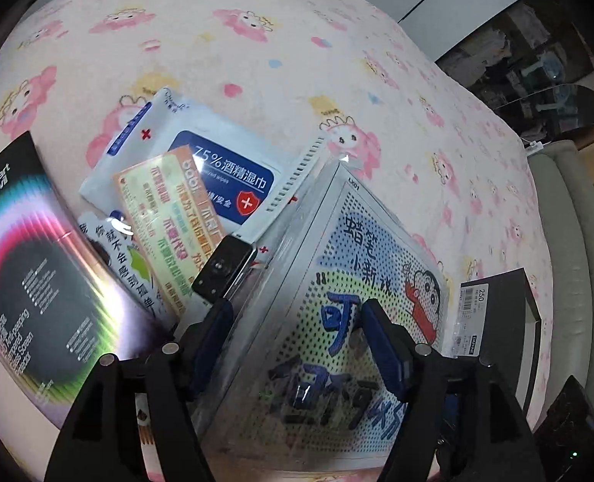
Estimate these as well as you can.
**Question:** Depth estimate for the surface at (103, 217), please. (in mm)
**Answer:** 101 mm

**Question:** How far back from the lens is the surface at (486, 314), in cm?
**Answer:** 21.4 cm

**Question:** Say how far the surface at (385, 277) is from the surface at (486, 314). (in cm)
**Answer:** 21.6 cm

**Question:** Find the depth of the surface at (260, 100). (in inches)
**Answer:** 7.1 in

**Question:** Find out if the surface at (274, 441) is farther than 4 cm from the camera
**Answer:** yes

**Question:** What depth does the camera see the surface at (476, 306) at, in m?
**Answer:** 0.233 m

